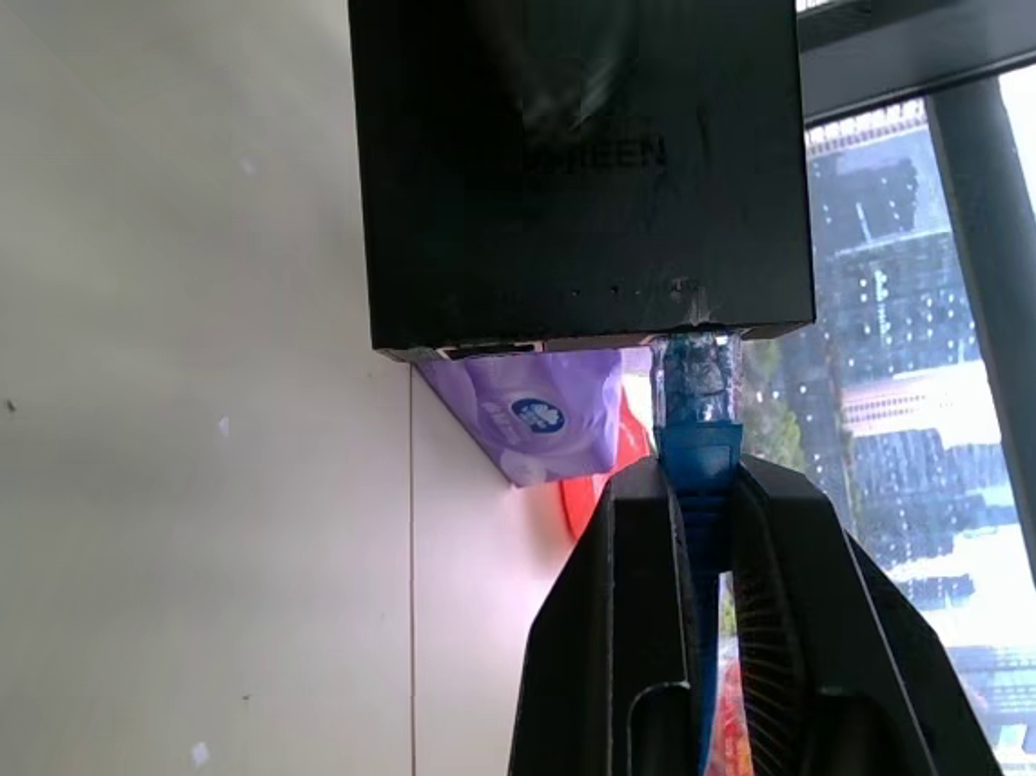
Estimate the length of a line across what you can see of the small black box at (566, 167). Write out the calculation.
Actual span ≈ 5.3 cm
Endpoints: (362, 180), (804, 153)
Apparent span = sqrt((804 - 362)^2 + (180 - 153)^2) = 443 px
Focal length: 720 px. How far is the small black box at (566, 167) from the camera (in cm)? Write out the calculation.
Depth = focal length * actual span / apparent span = 720 * 5.3 / 443 = 8.6 cm
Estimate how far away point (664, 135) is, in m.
0.082
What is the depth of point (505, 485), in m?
0.425
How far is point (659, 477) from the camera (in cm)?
9.0
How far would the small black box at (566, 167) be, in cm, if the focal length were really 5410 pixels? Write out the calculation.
Depth = focal length * actual span / apparent span = 5410 * 5.3 / 443 = 64.7 cm
